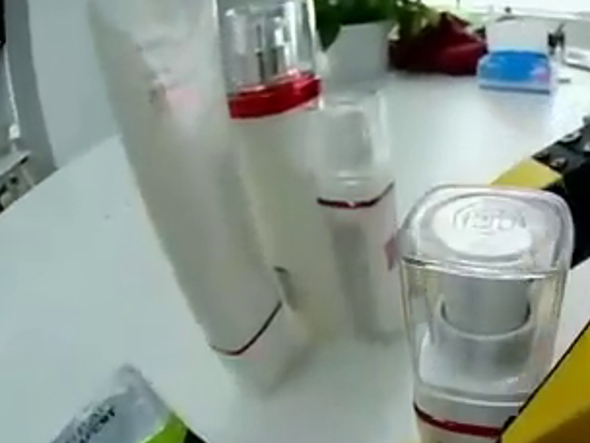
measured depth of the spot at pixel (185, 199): 0.146 m.
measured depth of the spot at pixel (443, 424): 0.069 m.
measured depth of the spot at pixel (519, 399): 0.060 m.
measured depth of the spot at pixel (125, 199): 0.509 m.
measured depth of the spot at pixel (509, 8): 1.301 m.
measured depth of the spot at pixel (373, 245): 0.168 m.
